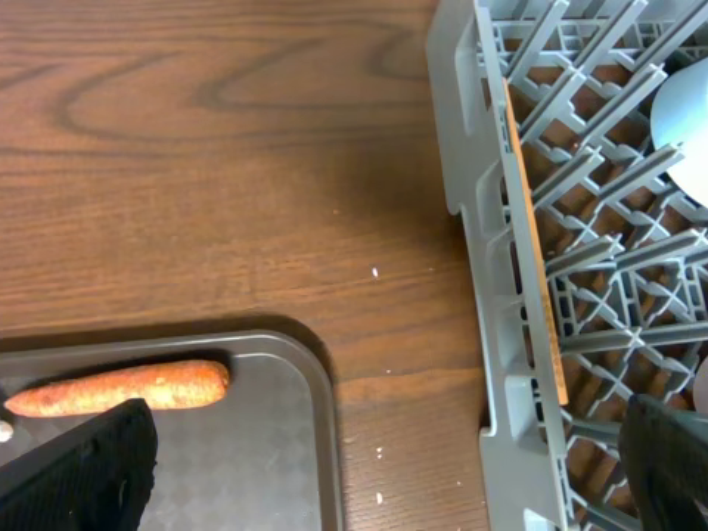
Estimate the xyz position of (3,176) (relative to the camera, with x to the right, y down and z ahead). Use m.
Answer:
(-0.249, -0.064, 0.349)

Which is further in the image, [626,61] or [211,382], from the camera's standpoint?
[626,61]

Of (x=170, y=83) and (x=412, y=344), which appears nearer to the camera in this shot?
(x=412, y=344)

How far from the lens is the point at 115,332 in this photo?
1.076 ft

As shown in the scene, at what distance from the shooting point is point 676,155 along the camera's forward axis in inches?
11.29

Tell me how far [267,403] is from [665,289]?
0.287m

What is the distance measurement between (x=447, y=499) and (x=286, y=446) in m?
0.111

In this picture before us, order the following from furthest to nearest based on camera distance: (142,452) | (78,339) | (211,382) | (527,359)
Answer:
(78,339) > (211,382) > (527,359) > (142,452)

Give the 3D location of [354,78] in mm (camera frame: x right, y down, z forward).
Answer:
(1, -148, 378)

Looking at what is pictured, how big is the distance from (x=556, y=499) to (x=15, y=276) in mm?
359

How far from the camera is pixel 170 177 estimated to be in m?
0.354

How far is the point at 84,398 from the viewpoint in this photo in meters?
0.296

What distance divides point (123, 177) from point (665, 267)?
1.315 ft

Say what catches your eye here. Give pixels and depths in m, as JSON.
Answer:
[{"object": "thin wooden stick", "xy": [542, 280], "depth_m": 0.248}]

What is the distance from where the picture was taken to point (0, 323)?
326 millimetres

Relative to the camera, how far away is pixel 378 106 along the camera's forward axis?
0.374 m

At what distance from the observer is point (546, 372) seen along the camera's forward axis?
0.233 meters

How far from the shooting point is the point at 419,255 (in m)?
0.348
